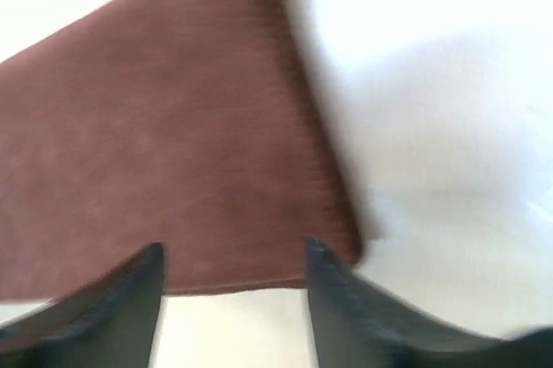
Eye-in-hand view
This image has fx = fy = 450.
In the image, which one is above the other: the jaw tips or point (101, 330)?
The jaw tips

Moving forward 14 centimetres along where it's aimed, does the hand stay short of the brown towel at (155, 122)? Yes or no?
No

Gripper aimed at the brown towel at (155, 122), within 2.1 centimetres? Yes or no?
No

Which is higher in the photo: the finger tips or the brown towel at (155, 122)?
The brown towel at (155, 122)

